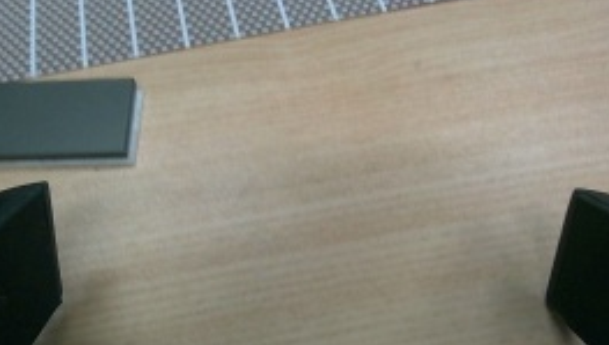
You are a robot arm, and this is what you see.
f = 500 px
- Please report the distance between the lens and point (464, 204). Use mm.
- 109 mm
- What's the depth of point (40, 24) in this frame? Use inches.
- 5.0 in
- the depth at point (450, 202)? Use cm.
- 10.9 cm
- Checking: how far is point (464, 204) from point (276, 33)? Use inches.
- 2.4 in
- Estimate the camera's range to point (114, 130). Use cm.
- 10.8 cm
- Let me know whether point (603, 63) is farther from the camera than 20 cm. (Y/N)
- N
